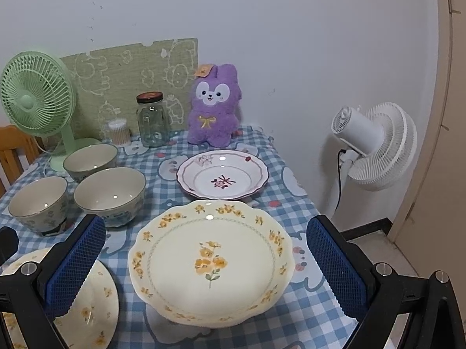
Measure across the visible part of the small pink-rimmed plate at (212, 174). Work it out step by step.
True size ≈ 17.6 cm
Opposite edges: (177, 174), (268, 174)
Apparent size = 268 - 177 = 91 px
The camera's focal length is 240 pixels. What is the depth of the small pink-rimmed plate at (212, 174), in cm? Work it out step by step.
Depth = focal length * true size / apparent size = 240 * 17.6 / 91 = 46.4 cm
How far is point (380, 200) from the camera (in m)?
1.01
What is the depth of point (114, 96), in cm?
67.8
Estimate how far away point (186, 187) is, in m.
0.43
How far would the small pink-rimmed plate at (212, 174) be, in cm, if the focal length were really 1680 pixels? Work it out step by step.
Depth = focal length * true size / apparent size = 1680 * 17.6 / 91 = 324.9 cm
